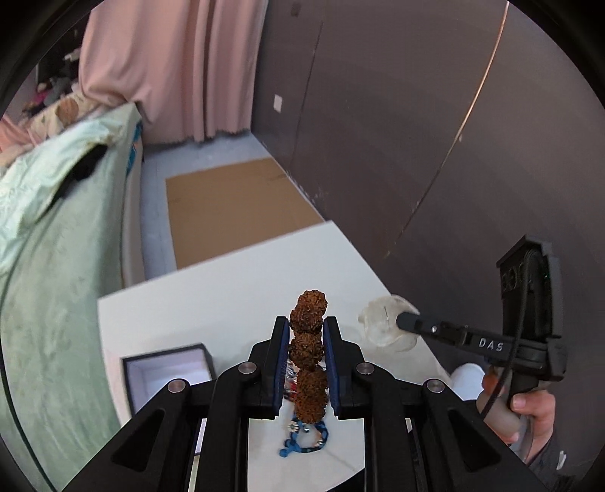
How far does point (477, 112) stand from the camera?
0.355 metres

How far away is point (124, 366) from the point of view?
181mm

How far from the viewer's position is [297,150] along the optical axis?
1129 mm

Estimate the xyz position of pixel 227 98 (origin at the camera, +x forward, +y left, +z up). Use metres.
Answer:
(1.212, 0.512, 1.096)

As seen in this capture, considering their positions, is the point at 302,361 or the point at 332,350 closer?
the point at 332,350

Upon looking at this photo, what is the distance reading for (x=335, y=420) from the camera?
240 mm

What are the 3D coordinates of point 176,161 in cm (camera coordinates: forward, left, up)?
(125.2, 83.7, 66.8)

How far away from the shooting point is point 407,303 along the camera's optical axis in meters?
0.212

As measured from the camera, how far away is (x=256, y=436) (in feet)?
0.703

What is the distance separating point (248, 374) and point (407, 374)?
29.2 cm

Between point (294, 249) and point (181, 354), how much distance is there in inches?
9.55

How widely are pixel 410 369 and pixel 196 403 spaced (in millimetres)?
313

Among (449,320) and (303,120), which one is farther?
(303,120)

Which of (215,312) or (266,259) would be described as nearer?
(215,312)

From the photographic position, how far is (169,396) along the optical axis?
0.202 ft

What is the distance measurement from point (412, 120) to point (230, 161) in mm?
1131

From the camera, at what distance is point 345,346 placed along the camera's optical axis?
97 millimetres

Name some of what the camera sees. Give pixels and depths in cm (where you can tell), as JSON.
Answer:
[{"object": "blue braided bracelet", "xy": [304, 439]}, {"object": "brown beaded bracelet", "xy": [308, 352]}, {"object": "dark wall", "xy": [416, 132], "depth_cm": 53.9}, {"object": "white table", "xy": [212, 298], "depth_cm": 31.2}, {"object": "pale green cover", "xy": [49, 246]}]
